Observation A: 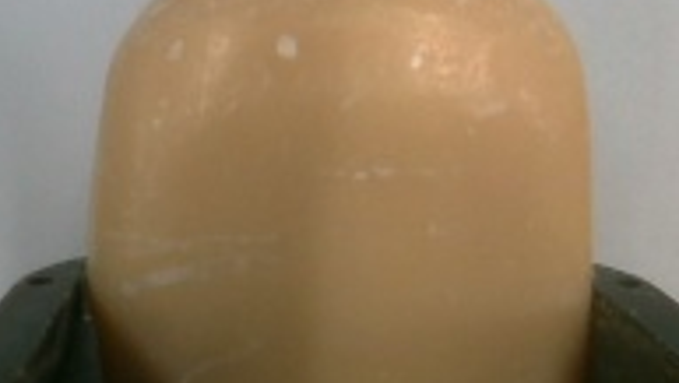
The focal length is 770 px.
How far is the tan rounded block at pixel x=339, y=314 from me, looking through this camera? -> 0.077 m.
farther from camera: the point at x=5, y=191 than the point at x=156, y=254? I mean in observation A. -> Yes.
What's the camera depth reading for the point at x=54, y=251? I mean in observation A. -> 0.154 m.
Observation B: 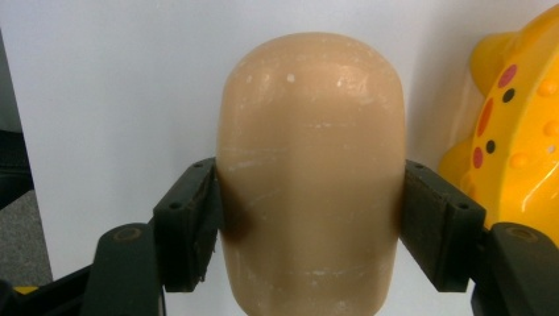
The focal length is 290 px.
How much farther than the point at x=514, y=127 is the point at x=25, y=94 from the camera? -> 0.045 m.
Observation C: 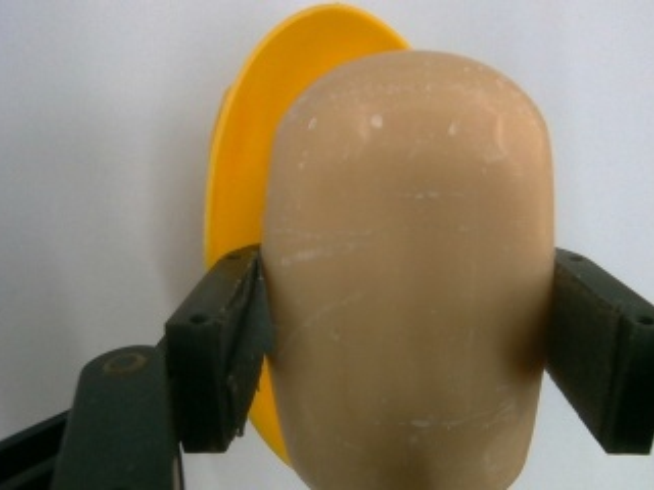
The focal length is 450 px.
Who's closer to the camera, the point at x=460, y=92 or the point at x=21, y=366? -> The point at x=460, y=92.
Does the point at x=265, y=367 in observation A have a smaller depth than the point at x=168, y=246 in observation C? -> Yes.
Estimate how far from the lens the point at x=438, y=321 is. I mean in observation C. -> 0.077 m.
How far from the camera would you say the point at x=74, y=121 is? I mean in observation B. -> 0.164 m.
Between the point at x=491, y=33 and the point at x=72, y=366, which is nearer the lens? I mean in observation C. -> The point at x=72, y=366.
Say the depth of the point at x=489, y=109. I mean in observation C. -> 0.072 m.
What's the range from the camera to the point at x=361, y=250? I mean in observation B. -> 0.082 m.
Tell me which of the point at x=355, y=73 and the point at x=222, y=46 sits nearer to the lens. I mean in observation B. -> The point at x=355, y=73.
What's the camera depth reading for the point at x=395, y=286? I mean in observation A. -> 0.077 m.
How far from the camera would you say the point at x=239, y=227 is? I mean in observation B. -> 0.085 m.
